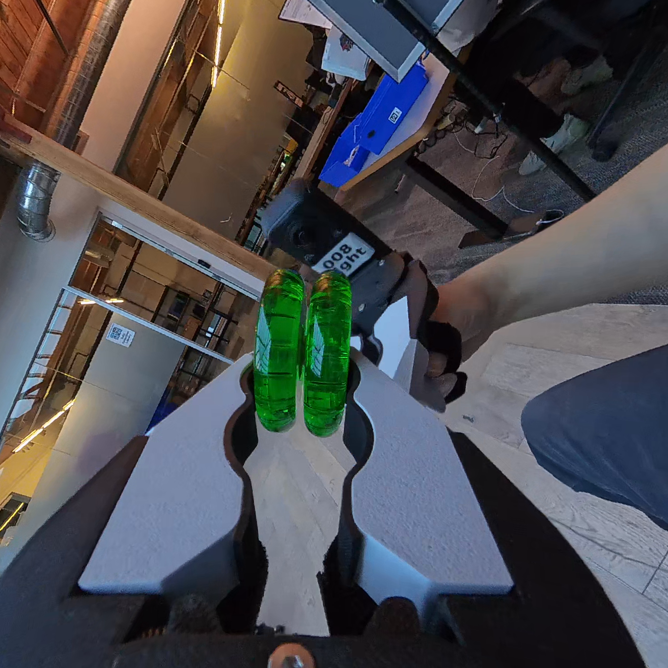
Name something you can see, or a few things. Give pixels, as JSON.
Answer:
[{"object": "clear green yoyo", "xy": [302, 352]}]

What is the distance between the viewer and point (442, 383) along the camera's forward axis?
0.287 meters

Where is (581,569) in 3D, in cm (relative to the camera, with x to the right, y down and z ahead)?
(4.0, 3.9, 6.3)

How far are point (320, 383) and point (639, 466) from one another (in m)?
0.481

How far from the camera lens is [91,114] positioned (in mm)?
4487

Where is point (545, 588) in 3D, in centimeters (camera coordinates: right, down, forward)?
(3.3, 4.0, 6.0)

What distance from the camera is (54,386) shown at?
4.630m

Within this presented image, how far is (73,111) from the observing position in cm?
367.4

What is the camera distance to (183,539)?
64 mm

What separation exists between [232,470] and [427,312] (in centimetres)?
18.2

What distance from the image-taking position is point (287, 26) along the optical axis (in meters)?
5.129

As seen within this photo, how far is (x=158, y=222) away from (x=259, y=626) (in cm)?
324.1

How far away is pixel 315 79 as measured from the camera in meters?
4.273

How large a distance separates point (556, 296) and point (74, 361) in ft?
18.167

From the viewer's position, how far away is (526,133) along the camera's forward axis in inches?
45.32

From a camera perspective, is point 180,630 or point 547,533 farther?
point 547,533
